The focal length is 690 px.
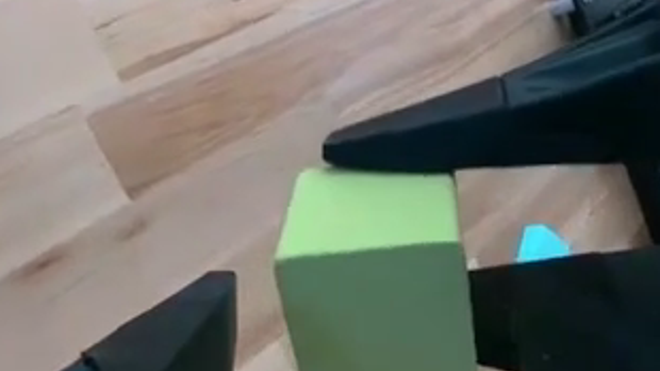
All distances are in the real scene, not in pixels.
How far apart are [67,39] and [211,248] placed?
10.4cm

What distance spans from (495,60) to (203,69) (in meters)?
0.218

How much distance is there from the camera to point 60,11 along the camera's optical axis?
269 millimetres

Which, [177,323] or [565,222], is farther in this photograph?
[565,222]

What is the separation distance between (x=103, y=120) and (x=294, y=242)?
0.180 metres

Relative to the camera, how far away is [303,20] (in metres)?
0.348

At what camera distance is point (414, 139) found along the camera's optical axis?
139 mm

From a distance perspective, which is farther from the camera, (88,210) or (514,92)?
(88,210)

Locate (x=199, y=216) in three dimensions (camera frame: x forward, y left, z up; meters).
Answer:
(0.297, 0.056, -0.013)

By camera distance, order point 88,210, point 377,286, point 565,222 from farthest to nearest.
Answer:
point 565,222 > point 88,210 > point 377,286

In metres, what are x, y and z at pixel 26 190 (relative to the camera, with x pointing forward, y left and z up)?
(0.253, 0.112, -0.002)

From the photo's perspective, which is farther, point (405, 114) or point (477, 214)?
point (477, 214)

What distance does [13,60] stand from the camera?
256 mm

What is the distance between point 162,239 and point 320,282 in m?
0.182

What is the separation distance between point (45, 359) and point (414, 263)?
186 mm

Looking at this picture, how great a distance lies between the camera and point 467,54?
1.414ft

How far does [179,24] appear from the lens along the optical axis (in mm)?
302

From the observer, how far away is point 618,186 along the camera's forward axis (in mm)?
530

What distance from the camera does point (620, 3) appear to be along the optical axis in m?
0.509

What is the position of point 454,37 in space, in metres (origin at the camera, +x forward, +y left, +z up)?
(0.424, -0.076, 0.091)

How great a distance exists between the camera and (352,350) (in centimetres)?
12.2

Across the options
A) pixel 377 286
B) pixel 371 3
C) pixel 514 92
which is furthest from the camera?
pixel 371 3

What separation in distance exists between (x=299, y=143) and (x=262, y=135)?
2.1 cm
